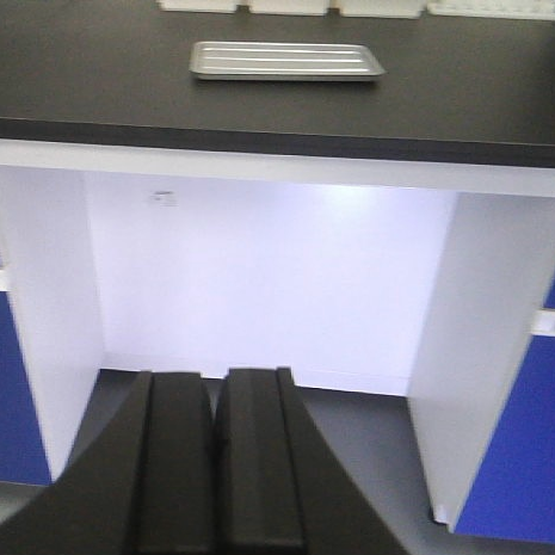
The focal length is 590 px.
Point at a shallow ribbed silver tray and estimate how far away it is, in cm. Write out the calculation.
Position in the image: (217, 60)
Opposite edges: (191, 60), (379, 63)
Span in pixels = √((379 - 191)² + (63 - 60)²) = 188 px
Real span ≈ 24.3 cm
Depth = focal length · real span / span in pixels = 590 · 24.3 / 188 = 76.3 cm
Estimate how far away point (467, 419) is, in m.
0.92
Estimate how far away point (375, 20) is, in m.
1.00
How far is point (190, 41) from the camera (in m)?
0.87
